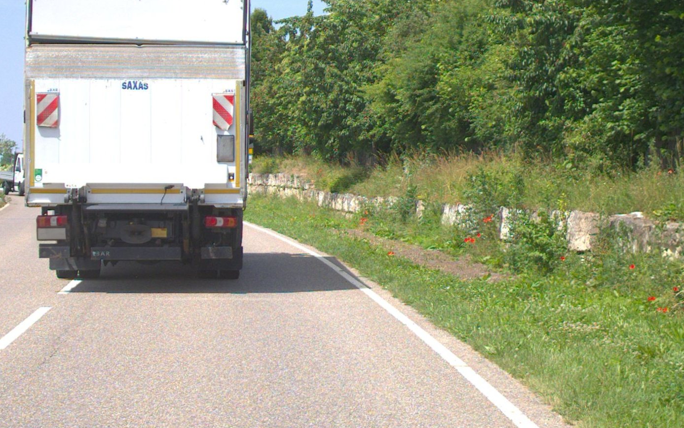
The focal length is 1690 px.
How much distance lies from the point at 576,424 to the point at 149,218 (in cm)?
1213

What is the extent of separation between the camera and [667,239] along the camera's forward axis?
19.6 meters

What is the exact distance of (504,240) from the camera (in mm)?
28872

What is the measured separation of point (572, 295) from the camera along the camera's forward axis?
1953 cm

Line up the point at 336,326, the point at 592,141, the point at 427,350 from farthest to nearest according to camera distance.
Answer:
the point at 592,141
the point at 336,326
the point at 427,350

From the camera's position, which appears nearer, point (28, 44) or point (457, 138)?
point (28, 44)

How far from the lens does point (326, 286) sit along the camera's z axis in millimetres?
20715

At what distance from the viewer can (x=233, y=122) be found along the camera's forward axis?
18.9 meters

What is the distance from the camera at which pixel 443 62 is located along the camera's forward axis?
138 feet

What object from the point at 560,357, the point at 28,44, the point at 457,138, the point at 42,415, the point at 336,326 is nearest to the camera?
the point at 42,415

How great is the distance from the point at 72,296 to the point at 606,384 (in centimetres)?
903

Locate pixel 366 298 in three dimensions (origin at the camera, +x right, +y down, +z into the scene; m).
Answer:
(0.28, 0.95, 19.12)

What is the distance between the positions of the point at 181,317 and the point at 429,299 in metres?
3.02

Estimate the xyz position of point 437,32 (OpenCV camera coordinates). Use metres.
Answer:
(2.90, -5.45, 51.12)

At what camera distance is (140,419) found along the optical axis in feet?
32.6

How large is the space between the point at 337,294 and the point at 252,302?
4.72 ft

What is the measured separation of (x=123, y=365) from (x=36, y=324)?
3.10m

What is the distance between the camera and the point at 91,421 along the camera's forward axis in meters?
9.91

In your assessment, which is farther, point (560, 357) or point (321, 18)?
point (321, 18)

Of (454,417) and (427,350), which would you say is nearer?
(454,417)

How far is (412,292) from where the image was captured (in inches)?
764

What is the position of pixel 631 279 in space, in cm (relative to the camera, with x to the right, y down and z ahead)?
(336, 75, 1974)

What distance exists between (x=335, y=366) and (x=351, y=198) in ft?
132
